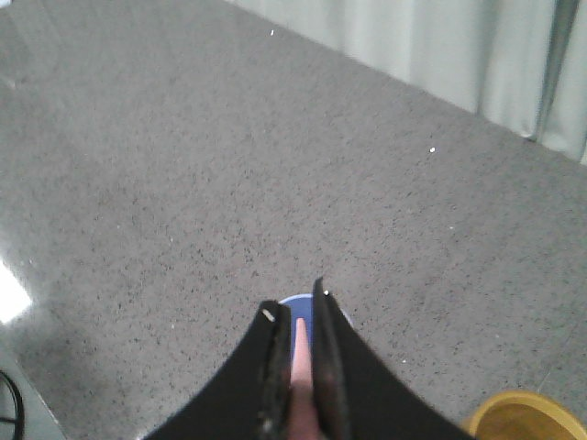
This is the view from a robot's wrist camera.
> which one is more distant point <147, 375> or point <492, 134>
point <492, 134>
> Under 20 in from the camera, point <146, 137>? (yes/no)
no
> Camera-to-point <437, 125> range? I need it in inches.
25.7 in
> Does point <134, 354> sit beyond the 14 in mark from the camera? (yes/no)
yes
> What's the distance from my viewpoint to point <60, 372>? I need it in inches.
17.9 in
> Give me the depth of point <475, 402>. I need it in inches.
16.5 in
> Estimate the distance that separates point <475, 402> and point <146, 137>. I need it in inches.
20.9 in
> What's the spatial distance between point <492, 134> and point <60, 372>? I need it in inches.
23.8 in
